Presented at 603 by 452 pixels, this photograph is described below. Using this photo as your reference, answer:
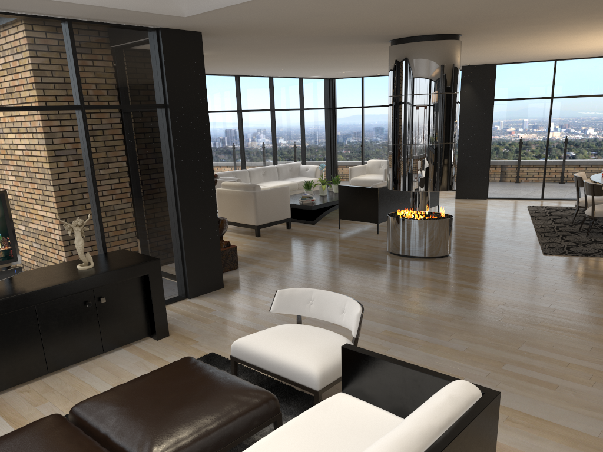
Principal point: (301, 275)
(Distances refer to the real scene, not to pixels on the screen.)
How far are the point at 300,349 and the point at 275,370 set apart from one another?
0.67ft

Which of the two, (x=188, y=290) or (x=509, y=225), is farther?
(x=509, y=225)

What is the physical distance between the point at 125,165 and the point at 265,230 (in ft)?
13.8

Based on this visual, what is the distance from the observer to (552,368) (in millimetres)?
3896

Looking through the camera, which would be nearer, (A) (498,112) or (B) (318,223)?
(B) (318,223)

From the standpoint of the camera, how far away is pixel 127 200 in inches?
200

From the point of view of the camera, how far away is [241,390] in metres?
2.83

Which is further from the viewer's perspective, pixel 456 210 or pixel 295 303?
pixel 456 210

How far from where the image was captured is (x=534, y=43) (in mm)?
7357

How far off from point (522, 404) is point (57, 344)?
3456mm

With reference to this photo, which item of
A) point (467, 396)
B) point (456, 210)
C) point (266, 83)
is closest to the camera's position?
point (467, 396)

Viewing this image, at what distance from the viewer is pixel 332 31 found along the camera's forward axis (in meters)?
5.58

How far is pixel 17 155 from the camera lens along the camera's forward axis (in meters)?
4.28

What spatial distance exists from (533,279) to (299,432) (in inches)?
176

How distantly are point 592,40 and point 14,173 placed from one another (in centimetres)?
758

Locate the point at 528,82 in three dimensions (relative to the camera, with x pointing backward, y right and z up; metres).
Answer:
(-10.42, 4.55, 3.88)

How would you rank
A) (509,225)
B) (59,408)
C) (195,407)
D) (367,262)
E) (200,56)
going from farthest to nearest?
1. (509,225)
2. (367,262)
3. (200,56)
4. (59,408)
5. (195,407)

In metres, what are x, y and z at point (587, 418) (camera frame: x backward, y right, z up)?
(-3.26, 1.80, -0.89)

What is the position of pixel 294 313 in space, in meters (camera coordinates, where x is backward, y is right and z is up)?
(-3.83, -0.05, -0.28)

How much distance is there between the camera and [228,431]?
260 cm

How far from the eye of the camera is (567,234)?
7833mm

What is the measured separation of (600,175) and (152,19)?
729cm

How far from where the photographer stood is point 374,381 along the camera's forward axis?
8.43 feet
